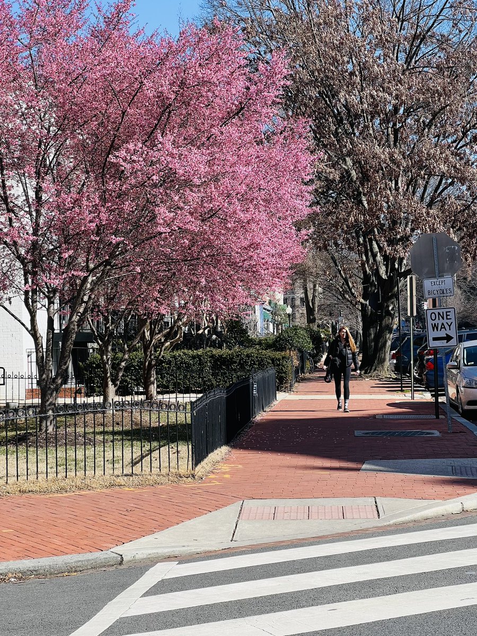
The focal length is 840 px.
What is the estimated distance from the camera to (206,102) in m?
12.9

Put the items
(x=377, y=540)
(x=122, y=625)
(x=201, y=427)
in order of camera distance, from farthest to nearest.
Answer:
(x=201, y=427) → (x=377, y=540) → (x=122, y=625)

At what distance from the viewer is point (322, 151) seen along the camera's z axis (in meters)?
28.7

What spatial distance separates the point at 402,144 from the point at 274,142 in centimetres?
1273

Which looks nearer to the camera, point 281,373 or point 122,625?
point 122,625

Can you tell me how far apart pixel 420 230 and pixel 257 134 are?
13787mm

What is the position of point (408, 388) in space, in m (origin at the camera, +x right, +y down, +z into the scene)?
(5.27, 2.19, 25.86)

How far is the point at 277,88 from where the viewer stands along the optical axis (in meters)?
18.9

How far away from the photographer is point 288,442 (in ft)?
44.9

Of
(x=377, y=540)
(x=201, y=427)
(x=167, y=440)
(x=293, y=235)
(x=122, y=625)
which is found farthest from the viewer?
(x=293, y=235)

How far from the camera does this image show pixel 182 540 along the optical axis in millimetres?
7445

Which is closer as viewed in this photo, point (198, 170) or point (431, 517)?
point (431, 517)

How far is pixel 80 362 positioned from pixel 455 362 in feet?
43.2

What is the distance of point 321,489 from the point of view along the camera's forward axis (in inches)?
376

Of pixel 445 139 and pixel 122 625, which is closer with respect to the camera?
pixel 122 625

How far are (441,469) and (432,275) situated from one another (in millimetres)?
5398

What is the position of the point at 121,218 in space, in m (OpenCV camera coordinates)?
(-1.74, -1.48, 12.37)

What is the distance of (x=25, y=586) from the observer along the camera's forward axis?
21.1 ft

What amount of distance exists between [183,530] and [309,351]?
31.3 metres

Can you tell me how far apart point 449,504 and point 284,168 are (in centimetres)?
895

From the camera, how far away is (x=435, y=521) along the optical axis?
820 cm

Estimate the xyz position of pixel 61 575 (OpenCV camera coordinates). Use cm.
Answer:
(-143, 208, 674)

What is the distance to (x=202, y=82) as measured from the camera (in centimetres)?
1242
